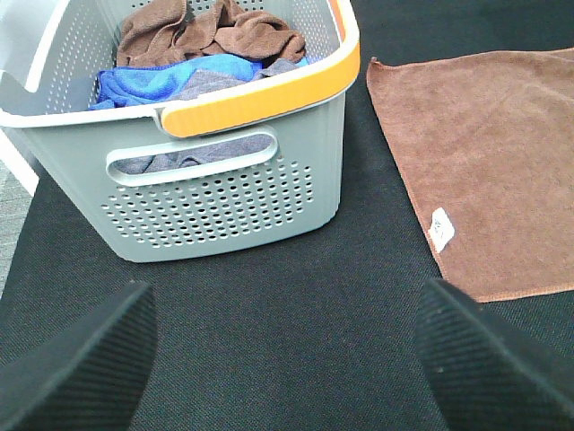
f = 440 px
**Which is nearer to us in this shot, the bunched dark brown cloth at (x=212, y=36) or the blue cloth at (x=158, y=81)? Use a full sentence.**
Of the bunched dark brown cloth at (x=212, y=36) and the blue cloth at (x=158, y=81), nearest the camera position is the blue cloth.

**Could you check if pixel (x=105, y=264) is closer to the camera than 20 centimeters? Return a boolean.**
False

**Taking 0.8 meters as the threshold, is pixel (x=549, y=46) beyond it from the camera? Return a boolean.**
False

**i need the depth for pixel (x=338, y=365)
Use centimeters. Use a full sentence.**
The range from the camera to pixel (x=338, y=365) is 34.9 centimeters.

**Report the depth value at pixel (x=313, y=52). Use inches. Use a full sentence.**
From the viewpoint of this photo, pixel (x=313, y=52) is 19.8 inches away.

